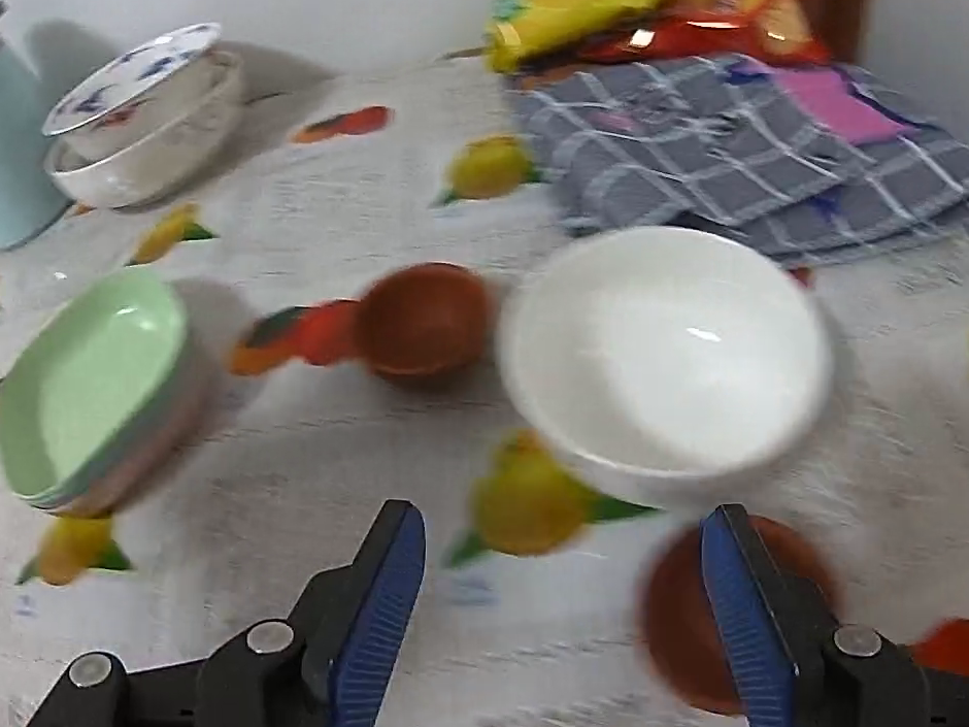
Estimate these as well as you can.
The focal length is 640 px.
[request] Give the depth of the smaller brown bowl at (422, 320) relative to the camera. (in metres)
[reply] 0.315 m
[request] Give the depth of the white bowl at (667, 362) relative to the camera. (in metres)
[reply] 0.282 m
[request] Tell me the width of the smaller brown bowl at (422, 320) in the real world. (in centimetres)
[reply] 6.6 cm
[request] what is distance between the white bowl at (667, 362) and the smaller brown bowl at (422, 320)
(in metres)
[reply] 0.124 m
